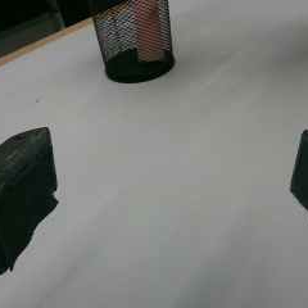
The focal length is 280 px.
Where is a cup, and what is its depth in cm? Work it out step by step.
Location: (122, 39)
Edges: (99, 43), (171, 35)
Apparent span = sqrt((171 - 99)^2 + (43 - 35)^2) = 72 px
Real span ≈ 7.9 cm
Distance from the camera = focal length * real span / apparent span = 280 * 7.9 / 72 = 30.7 cm
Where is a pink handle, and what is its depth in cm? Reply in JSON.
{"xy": [150, 31], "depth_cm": 28.9}
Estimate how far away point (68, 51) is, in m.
0.409
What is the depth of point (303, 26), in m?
0.358
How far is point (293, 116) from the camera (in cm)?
22.8
